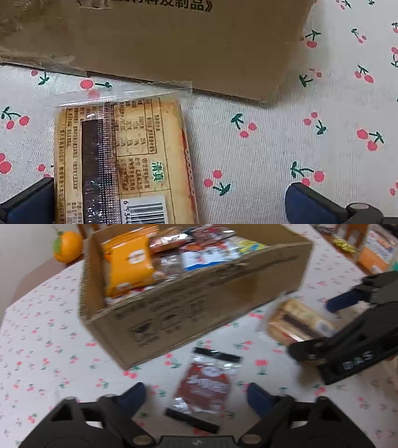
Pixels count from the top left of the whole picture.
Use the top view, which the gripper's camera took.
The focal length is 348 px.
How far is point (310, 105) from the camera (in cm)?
17.7
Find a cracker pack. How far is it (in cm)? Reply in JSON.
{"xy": [124, 180], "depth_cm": 13.4}
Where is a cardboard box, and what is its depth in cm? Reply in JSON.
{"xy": [140, 17], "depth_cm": 13.5}
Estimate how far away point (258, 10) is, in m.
0.12
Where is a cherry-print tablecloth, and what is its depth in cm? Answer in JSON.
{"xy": [396, 45], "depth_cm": 20.4}
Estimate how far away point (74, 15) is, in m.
0.14
